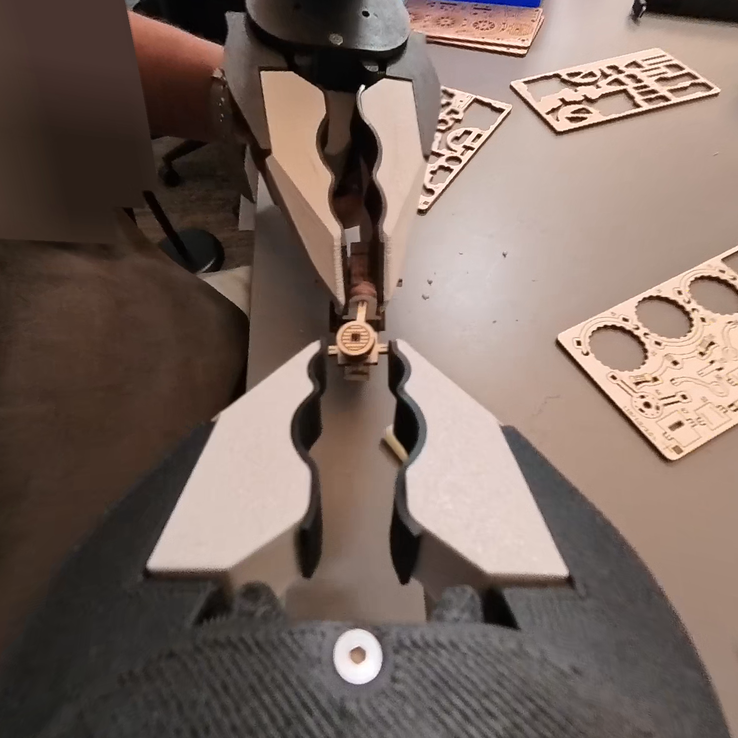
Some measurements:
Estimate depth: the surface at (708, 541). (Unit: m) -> 0.194 m.
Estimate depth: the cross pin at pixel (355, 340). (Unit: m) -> 0.146 m.
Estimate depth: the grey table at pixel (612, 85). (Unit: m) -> 0.397 m.
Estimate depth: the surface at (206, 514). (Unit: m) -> 0.071 m.
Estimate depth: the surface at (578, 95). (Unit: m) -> 0.385 m.
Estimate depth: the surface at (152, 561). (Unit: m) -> 0.063 m.
